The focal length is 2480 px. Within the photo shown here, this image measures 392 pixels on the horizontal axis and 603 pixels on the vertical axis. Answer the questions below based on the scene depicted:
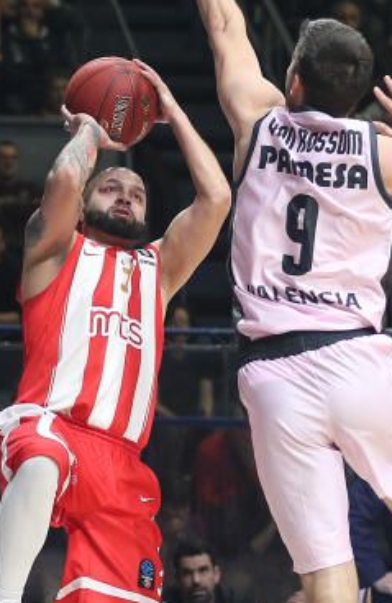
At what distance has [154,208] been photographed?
1734cm

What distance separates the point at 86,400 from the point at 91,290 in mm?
434

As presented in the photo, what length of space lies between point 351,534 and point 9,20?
7862 mm

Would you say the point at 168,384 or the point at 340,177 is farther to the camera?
the point at 168,384

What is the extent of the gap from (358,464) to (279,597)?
16.1ft

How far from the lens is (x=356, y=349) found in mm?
8334

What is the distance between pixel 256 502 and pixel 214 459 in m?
0.34

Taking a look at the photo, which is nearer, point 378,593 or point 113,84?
point 113,84

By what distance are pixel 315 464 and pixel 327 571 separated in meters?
0.36

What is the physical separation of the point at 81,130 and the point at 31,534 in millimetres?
1476

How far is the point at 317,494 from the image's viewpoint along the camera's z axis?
27.0 feet

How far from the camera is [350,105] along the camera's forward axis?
27.8 feet

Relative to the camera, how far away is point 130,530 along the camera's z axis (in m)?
9.03

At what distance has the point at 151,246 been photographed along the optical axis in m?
9.50

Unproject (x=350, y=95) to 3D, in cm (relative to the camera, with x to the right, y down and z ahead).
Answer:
(52, -70, 844)

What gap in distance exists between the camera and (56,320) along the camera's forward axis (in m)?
9.09

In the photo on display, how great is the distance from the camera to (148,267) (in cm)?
938

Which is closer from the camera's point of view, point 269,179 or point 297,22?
point 269,179

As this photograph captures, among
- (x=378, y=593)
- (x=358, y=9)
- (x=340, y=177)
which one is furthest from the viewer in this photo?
(x=358, y=9)

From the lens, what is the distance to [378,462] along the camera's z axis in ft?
27.1

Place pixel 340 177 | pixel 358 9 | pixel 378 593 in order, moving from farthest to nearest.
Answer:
pixel 358 9, pixel 378 593, pixel 340 177

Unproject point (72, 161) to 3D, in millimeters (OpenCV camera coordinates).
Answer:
(-433, -493, 8760)

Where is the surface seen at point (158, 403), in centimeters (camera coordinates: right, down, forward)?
(-20, 55, 1330)
